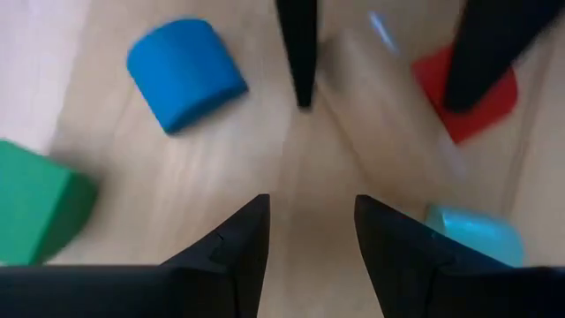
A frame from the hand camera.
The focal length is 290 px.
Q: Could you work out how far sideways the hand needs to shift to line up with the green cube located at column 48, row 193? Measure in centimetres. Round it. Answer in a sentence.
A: Lining my fingers up with the green cube located at column 48, row 193 takes a sideways move of 9 centimetres to the left.
